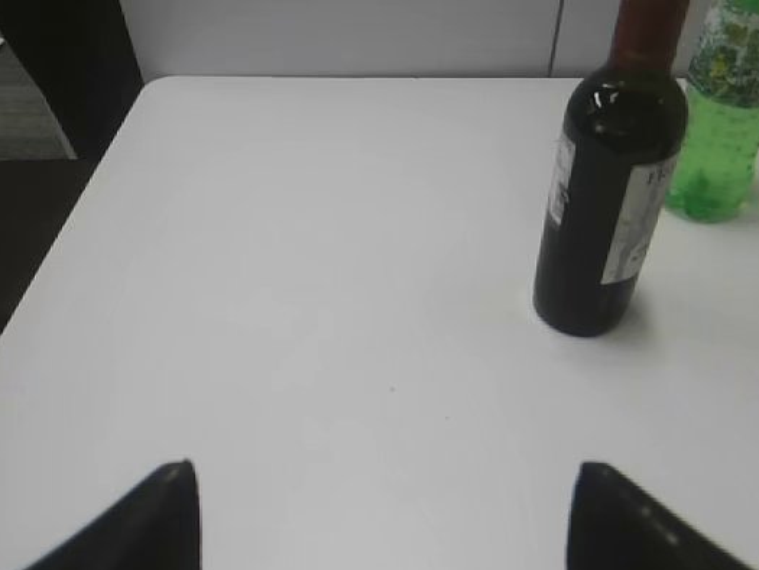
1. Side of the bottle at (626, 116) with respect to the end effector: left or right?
right
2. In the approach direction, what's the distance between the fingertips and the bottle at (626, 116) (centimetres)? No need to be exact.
24
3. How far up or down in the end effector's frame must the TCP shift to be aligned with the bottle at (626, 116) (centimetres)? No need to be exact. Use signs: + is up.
5
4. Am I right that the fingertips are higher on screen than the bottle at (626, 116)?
no
